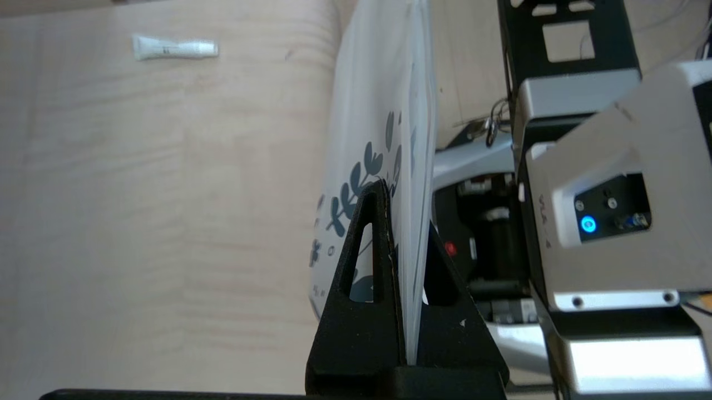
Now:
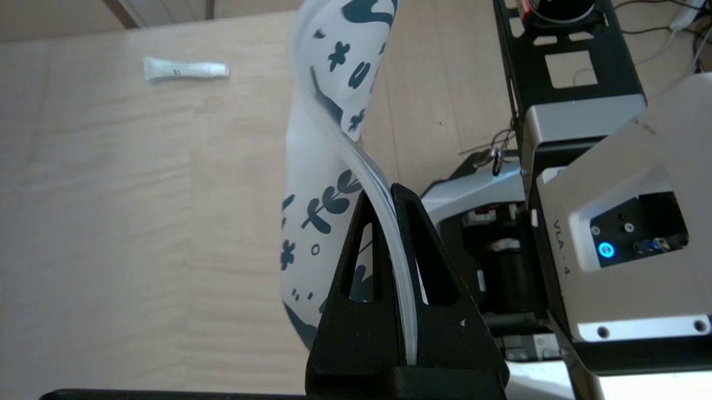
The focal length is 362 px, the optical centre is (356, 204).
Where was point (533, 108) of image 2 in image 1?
[526, 82]
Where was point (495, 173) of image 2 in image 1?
[488, 145]
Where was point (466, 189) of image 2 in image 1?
[462, 159]
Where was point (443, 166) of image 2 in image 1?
[441, 135]
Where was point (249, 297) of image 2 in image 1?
[240, 271]
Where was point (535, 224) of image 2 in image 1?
[522, 199]
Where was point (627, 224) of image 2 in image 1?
[611, 200]
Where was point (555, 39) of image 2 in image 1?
[554, 8]
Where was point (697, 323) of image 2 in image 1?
[666, 295]
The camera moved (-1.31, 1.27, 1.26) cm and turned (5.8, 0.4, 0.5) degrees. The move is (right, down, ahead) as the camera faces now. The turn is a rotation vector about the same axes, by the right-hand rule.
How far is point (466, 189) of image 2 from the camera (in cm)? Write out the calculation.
Match in image 1: (462, 159)
Lens distortion: small
Corrected for the turn = (462, 159) rotated by (-5.8, -0.4, -0.5) degrees = (458, 195)
Shift in x = 458 - 466 = -8 px, too small to triangulate
Estimated depth ~ 79.0 cm
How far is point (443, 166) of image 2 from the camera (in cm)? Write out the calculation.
Match in image 1: (441, 135)
Lens distortion: small
Corrected for the turn = (441, 135) rotated by (-5.8, -0.4, -0.5) degrees = (437, 172)
Shift in x = 437 - 443 = -6 px, too small to triangulate
Estimated depth ~ 108.4 cm
